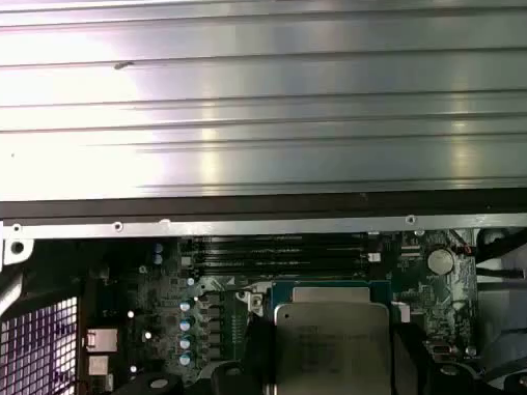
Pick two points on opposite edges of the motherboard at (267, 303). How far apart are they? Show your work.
Real size ≈ 30.8 cm
Edge pixels: (89, 320), (475, 285)
Size in pixels = √((475 − 89)² + (320 − 285)²) = 388 px
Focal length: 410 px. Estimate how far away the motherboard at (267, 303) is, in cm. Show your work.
Depth = focal length × real size / size in pixels = 410 × 30.8 / 388 = 32.5 cm
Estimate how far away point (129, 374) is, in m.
0.32
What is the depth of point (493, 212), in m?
0.19
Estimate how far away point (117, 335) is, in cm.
30.8
